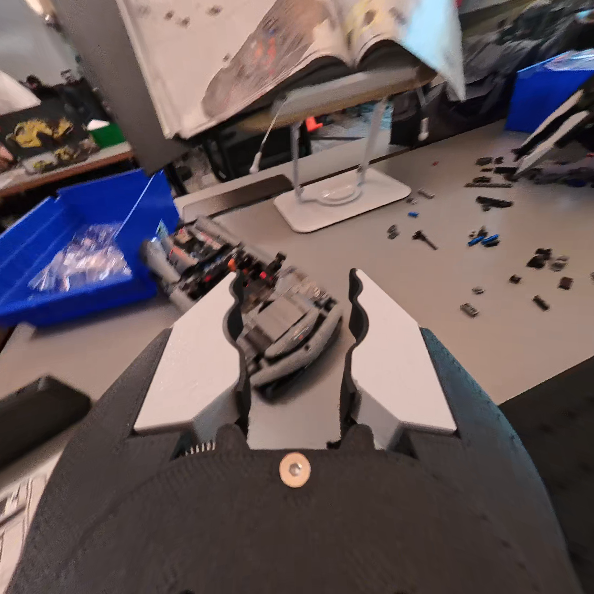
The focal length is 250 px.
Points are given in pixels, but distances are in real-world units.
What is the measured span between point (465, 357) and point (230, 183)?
626 millimetres

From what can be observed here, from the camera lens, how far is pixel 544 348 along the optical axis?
0.736ft

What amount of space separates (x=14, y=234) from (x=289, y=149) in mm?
1240

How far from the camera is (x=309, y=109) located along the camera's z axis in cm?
33.5

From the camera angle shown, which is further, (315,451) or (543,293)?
(543,293)

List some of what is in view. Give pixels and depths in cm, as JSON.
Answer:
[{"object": "half-built lego model", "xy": [254, 302], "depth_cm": 26.6}, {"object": "blue bin", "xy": [74, 257], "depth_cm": 42.6}, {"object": "white stand", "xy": [340, 199], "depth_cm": 45.9}, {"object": "grey table", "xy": [416, 278], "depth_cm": 30.8}, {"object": "open instruction book", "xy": [257, 58], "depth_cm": 30.1}]

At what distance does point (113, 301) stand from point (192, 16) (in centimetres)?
38.0

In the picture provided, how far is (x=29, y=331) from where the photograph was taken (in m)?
0.369

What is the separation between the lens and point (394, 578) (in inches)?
1.47

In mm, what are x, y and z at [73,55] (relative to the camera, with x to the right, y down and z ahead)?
(-3102, -3360, 3464)

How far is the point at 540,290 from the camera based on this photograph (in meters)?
0.265

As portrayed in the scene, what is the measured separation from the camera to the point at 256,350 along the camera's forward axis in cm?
22.2

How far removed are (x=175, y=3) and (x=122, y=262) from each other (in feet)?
1.151

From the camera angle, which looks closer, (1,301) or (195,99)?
(195,99)

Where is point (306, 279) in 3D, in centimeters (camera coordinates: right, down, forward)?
(1.0, -1.9, 27.0)

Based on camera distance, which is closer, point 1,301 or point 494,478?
point 494,478

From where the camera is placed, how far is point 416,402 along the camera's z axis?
66 millimetres

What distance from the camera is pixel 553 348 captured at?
22.3 cm
